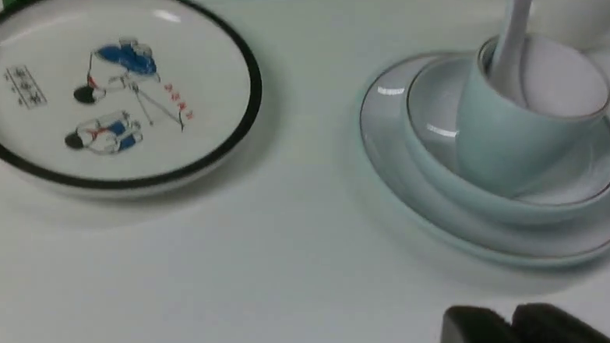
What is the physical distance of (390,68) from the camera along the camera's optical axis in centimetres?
49.6

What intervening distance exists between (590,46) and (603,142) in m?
0.137

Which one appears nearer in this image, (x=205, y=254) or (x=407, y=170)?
(x=205, y=254)

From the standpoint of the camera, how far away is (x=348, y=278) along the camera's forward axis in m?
0.398

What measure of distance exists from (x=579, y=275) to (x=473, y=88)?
0.129 meters

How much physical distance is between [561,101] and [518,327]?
350mm

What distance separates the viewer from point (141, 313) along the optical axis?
0.358 metres

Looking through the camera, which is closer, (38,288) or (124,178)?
(38,288)

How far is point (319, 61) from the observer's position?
520 mm

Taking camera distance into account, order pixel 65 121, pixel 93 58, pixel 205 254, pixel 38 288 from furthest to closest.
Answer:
pixel 93 58 → pixel 65 121 → pixel 205 254 → pixel 38 288

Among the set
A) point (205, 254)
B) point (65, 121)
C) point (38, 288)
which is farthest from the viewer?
point (65, 121)

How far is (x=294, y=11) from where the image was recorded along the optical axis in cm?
55.4

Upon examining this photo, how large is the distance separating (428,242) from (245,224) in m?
0.110

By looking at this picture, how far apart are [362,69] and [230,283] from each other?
21.2cm

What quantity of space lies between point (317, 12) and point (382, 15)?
0.174 ft

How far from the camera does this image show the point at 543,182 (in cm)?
44.5

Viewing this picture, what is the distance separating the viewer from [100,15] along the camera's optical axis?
0.489 m

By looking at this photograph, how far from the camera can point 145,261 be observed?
379mm

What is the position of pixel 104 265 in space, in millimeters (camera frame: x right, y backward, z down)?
(-108, -373, 51)

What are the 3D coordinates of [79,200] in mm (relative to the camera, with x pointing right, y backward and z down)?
(-131, -398, 17)

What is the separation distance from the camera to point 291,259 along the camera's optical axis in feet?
1.309

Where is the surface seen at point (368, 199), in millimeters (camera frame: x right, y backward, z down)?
(39, -440, 17)
